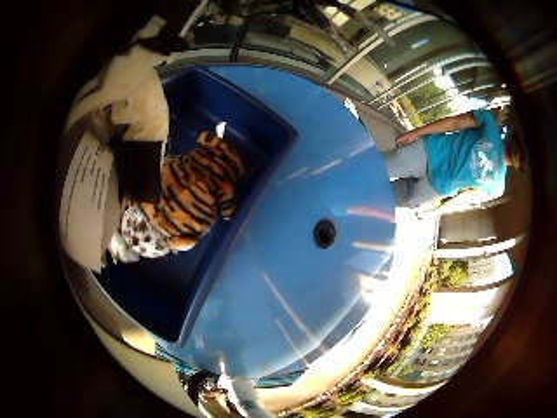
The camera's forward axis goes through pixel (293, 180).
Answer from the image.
<question>From where the camera is, is the surface at (321, 166) the more distant one compared to the surface at (279, 175)?
(A) Yes (B) No</question>
<answer>A</answer>
<question>Estimate the camera's range to the surface at (390, 202).
(A) 1.158 m (B) 0.534 m (C) 1.706 m (D) 0.786 m</question>
<answer>B</answer>
<question>Would the surface at (392, 229) be farther from the viewpoint than the surface at (289, 197)?
(A) No (B) Yes</question>
<answer>B</answer>
<question>Depth reading at the surface at (382, 230)?
(A) 0.462 m (B) 0.261 m</question>
<answer>A</answer>
<question>In the actual world, the surface at (279, 175) is how far from the surface at (382, 230)?
(A) 0.923 m (B) 0.481 m</question>
<answer>B</answer>
<question>the depth at the surface at (281, 103)?
(A) 0.146 m (B) 0.317 m</question>
<answer>B</answer>
<question>How far apart, point to point, are the surface at (390, 202) and the surface at (281, 103)?
(A) 0.625 m (B) 1.326 m</question>
<answer>A</answer>
